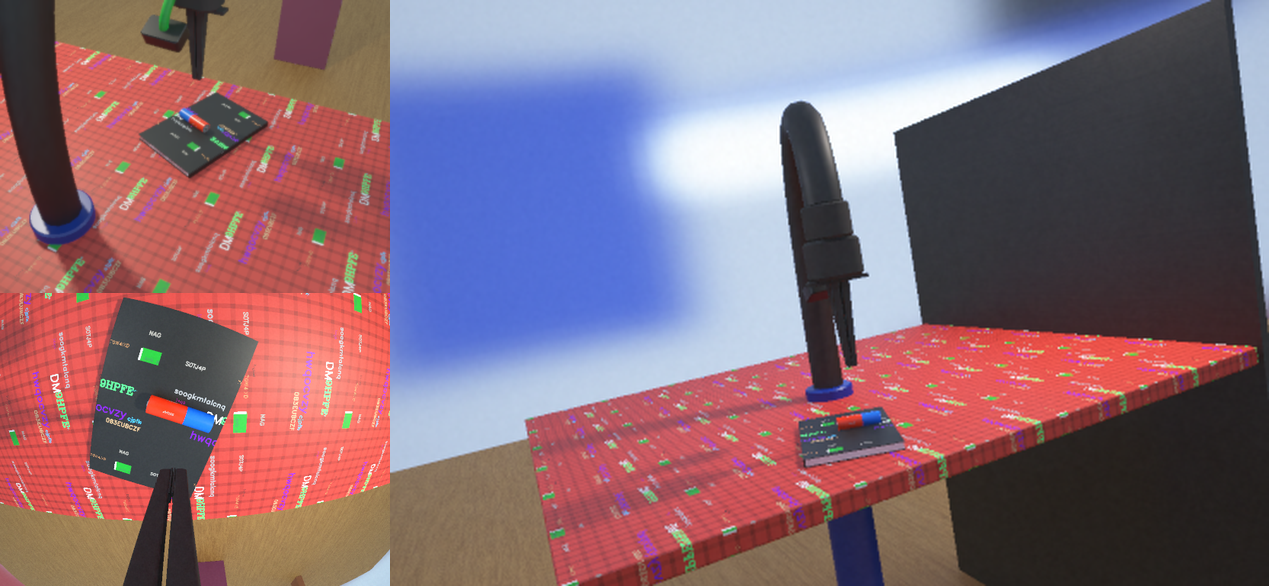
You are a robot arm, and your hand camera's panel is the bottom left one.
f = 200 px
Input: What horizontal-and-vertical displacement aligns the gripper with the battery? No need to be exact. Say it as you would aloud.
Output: two millimetres to the right, then fourteen millimetres up
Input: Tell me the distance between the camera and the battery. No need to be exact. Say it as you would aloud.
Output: one hundred eighty-three millimetres
